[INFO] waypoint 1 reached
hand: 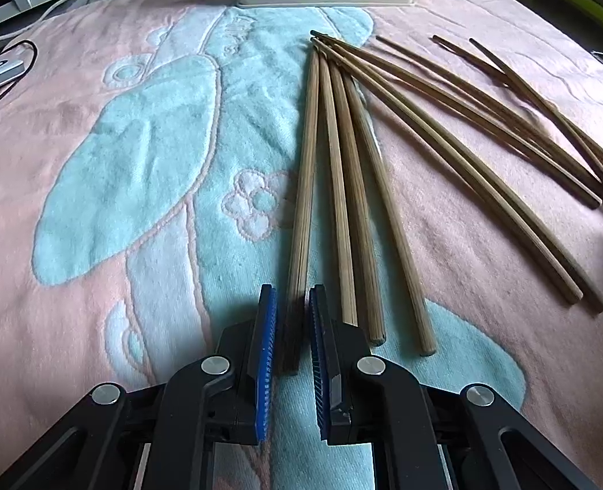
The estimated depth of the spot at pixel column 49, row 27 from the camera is 33 cm.
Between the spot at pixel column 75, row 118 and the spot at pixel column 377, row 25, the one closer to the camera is the spot at pixel column 75, row 118.
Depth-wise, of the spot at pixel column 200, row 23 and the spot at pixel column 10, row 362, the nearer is the spot at pixel column 10, row 362.
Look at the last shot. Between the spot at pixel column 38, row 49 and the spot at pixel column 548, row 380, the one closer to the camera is the spot at pixel column 548, row 380.
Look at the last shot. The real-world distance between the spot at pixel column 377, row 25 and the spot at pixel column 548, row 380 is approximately 30 cm.
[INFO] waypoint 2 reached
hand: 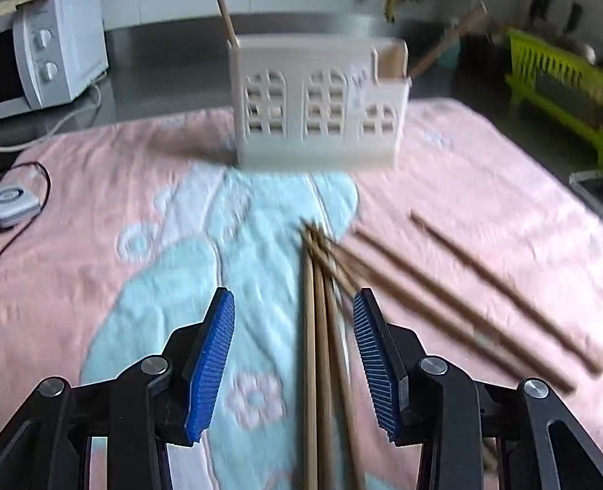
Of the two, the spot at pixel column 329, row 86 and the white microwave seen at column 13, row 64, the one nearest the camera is the spot at pixel column 329, row 86.
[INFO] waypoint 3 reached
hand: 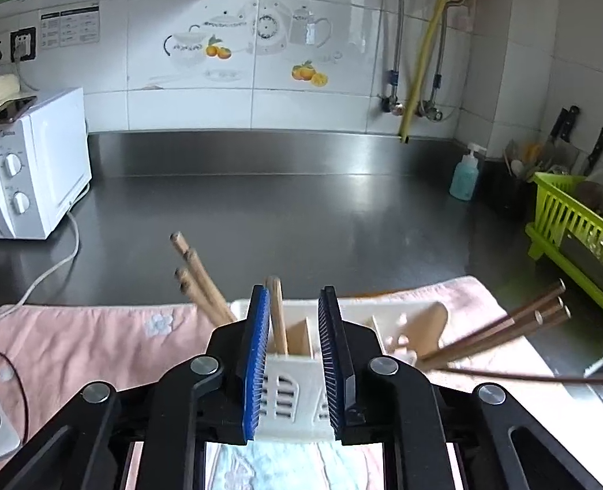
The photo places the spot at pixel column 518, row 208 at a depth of 85 cm.
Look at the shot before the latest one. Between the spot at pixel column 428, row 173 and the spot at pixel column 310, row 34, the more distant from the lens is the spot at pixel column 310, row 34.
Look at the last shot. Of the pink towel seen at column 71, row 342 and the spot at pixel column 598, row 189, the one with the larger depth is the spot at pixel column 598, row 189.
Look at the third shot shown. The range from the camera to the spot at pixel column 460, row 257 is 69 cm.
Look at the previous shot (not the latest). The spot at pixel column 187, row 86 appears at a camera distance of 68 cm.
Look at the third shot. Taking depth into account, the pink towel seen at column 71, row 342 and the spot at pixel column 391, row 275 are 52 cm apart.
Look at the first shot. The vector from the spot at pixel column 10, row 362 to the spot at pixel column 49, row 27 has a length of 47 cm.
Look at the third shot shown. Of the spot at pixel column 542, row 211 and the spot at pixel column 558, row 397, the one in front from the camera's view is the spot at pixel column 558, row 397.
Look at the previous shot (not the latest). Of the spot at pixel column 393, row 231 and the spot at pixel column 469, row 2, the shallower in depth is the spot at pixel column 393, row 231.
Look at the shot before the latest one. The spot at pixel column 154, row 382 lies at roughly 7 cm from the camera.
